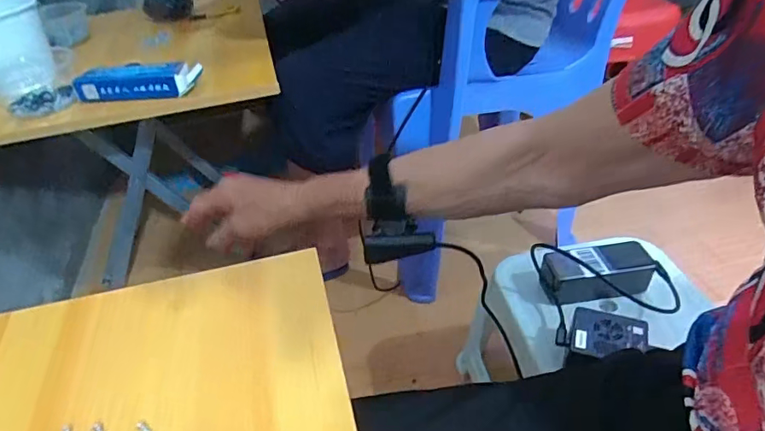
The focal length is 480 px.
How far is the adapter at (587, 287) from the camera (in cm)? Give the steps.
Endpoints: (538, 279), (656, 262)
Actual size ≈ 15.6 cm
Apparent size = √((656 - 538)² + (279 - 262)²) = 119 px
Distance from the camera = focal length × actual size / apparent size = 480 × 15.6 / 119 = 62.9 cm
